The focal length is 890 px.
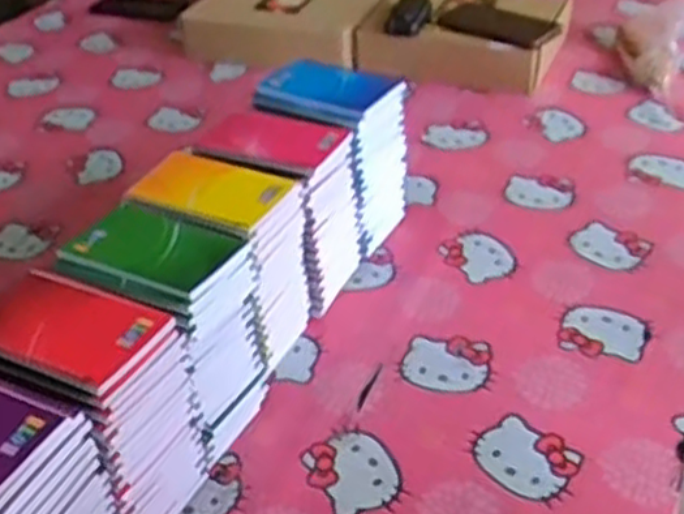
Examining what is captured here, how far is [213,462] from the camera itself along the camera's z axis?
0.730 meters

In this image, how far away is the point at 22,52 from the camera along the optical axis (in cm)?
149.2

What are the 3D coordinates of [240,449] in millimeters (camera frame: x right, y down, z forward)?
(-87, 164, 758)

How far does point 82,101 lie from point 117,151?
18.1 centimetres

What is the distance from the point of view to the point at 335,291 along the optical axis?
35.57 inches

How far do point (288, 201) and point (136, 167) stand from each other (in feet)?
1.419

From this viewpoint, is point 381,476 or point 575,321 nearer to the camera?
point 381,476

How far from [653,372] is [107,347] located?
507mm

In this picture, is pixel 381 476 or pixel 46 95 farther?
pixel 46 95

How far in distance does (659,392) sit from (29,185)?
797 millimetres

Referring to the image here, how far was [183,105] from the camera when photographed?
52.05 inches

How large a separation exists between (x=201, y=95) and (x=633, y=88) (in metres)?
0.647

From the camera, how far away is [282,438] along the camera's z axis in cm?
77.1

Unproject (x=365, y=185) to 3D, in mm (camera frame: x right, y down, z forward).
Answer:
(24, -73, 917)

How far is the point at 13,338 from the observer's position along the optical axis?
60.2 centimetres

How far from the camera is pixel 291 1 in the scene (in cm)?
143.0

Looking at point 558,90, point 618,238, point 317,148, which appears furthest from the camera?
point 558,90

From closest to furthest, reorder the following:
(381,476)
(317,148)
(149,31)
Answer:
(381,476), (317,148), (149,31)

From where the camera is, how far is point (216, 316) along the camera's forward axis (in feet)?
2.256

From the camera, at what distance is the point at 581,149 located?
1.154 m

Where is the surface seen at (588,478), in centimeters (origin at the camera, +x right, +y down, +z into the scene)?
(19.7, 17.7, 72.1)

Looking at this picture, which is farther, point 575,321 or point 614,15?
point 614,15

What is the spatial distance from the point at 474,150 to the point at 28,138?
622mm
